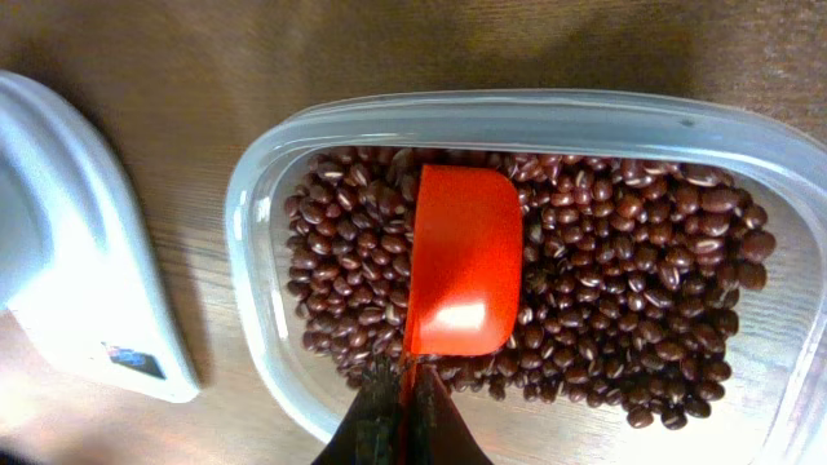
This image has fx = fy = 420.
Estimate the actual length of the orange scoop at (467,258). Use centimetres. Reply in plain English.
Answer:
Approximately 5.0 cm.
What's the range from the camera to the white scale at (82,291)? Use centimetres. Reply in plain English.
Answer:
The depth is 26.1 cm.
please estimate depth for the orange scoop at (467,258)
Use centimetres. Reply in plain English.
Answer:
About 10.5 cm from the camera.
